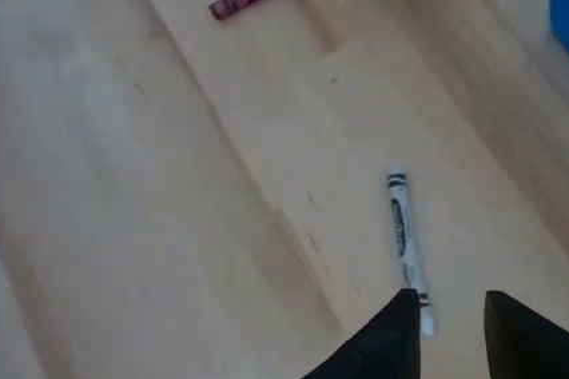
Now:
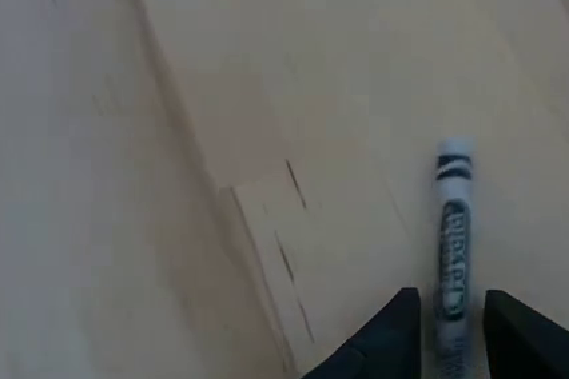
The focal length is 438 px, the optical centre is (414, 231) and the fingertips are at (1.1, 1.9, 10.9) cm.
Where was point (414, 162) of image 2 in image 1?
[373, 181]
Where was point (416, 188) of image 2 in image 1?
[376, 195]
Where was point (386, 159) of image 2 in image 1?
[359, 181]
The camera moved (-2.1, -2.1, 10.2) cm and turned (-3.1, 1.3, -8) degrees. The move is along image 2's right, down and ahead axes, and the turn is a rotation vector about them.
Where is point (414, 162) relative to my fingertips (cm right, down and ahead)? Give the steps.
Same point in image 1: (373, 181)
Lens distortion: small
With the camera's turn undone = (373, 181) rotated by (3.1, -1.3, 8) degrees = (372, 151)
Parallax in x = 372 - 414 = -42 px
Pixels from centre = 372 - 414 = -42 px
Depth = (focal length × move right - pixels from centre × move ahead) / parallax = (438 × (-2.1) - (-42) × 10.2) / (-42) = (-919.8 - (-428.4)) / (-42) = -491.4 / (-42) = 11.7 cm
Right of the camera = (x - centre x) × depth / focal length = (414 - 414) × 11.7 / 438 = 0.0 cm
Down from the camera = (y - centre y) × depth / focal length = (162 - 231) × 11.7 / 438 = -1.8 cm
Offset = (right, down, depth) - fingertips = (0.0, -1.8, 11.7) - (1.1, 1.9, 10.9) = (-1.1, -3.7, 0.8) cm
Is that point where the fingertips would close? no
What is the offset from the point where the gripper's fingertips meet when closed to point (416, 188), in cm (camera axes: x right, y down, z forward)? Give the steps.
Same point in image 1: (376, 195)
Lens distortion: small
With the camera's turn undone = (376, 195) rotated by (3.1, -1.3, 8) degrees = (373, 165)
Parallax in x = 373 - 416 = -43 px
Pixels from centre = 373 - 414 = -41 px
Depth = (focal length × move right - pixels from centre × move ahead) / parallax = (438 × (-2.1) - (-41) × 10.2) / (-43) = (-919.8 - (-418.2)) / (-43) = -501.6 / (-43) = 11.7 cm
Right of the camera = (x - centre x) × depth / focal length = (416 - 414) × 11.7 / 438 = 0.1 cm
Down from the camera = (y - centre y) × depth / focal length = (188 - 231) × 11.7 / 438 = -1.1 cm
Offset = (right, down, depth) - fingertips = (0.1, -1.1, 11.7) - (1.1, 1.9, 10.9) = (-1.0, -3.0, 0.8) cm
Is that point where the fingertips would close? no
